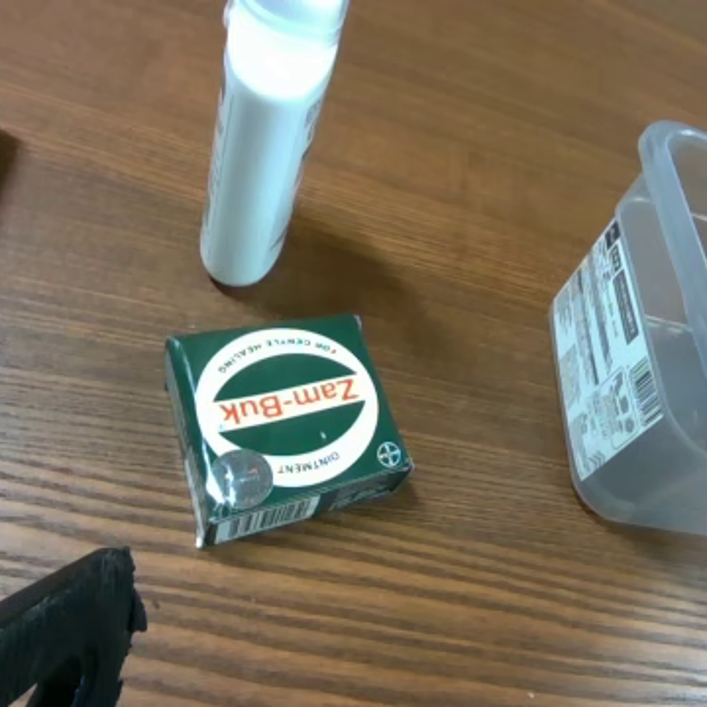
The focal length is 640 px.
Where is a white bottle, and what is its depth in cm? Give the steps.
Position in the image: (281, 30)
Edges: (214, 134), (308, 144)
Apparent size = sqrt((308 - 214)^2 + (144 - 134)^2) = 95 px
True size ≈ 2.8 cm
Distance = focal length * true size / apparent size = 640 * 2.8 / 95 = 18.9 cm
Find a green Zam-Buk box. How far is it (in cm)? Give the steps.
Position in the image: (291, 440)
Edges: (181, 442), (388, 403)
Apparent size = sqrt((388 - 181)^2 + (442 - 403)^2) = 211 px
True size ≈ 6.2 cm
Distance = focal length * true size / apparent size = 640 * 6.2 / 211 = 18.8 cm
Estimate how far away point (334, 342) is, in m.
0.211
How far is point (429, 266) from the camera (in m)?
0.292
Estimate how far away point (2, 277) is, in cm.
21.3
